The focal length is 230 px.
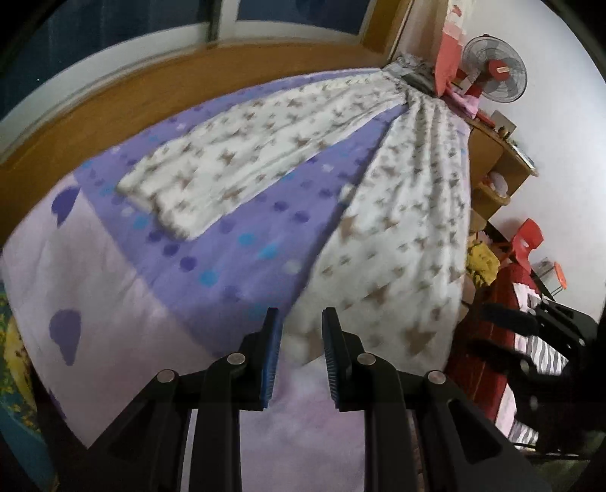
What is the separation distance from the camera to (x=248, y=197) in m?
0.197

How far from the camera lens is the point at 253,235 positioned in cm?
17.8

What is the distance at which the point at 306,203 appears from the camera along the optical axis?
8.17 inches

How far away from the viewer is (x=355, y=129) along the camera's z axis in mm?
311

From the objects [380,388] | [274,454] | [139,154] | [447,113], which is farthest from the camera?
[447,113]

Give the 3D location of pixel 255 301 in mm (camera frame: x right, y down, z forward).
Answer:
(-31, 30, 153)

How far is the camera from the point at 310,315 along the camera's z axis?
0.511 feet

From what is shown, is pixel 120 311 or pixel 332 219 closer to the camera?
pixel 120 311

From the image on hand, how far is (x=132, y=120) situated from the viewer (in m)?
0.207

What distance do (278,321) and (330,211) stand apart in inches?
5.04

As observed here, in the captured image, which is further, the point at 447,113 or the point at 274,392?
the point at 447,113

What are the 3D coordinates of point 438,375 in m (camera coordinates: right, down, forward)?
(0.048, 0.042, 0.065)

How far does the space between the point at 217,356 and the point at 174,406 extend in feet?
0.251

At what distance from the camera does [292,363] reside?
0.137 metres

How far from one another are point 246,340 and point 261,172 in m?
0.173

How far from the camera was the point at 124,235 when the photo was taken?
150 mm

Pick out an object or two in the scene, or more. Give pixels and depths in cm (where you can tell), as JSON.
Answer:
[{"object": "red fan", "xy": [496, 72]}, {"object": "bed", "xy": [113, 273], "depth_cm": 13.5}]

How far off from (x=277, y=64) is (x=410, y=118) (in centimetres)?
29.0
